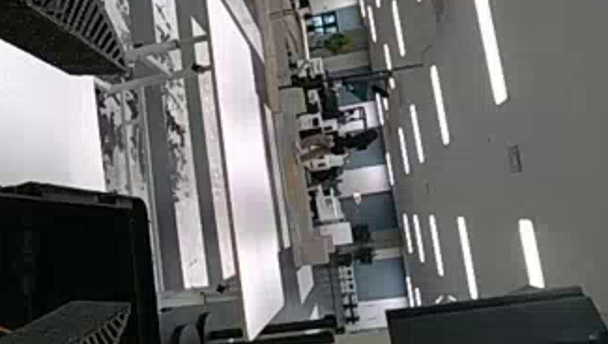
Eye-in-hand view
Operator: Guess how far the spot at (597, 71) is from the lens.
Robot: Roughly 266.6 cm
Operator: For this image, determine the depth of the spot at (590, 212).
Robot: Roughly 293.5 cm
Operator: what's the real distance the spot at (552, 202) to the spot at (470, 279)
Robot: Roughly 289.7 cm
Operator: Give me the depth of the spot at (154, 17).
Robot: Roughly 248.7 cm
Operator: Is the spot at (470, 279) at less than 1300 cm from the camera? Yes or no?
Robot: Yes
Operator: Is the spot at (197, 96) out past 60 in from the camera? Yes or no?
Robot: Yes
